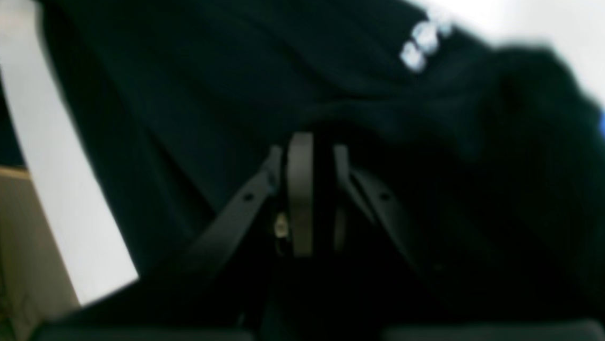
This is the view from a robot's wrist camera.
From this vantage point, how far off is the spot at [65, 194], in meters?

0.240 m

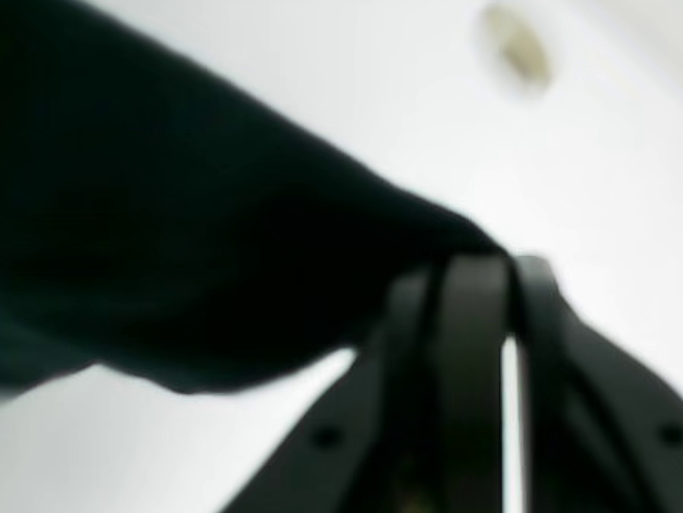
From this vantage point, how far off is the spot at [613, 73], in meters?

0.573 m

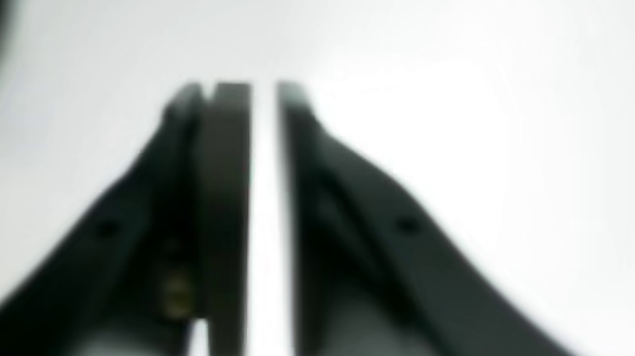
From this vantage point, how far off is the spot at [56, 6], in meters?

0.171 m

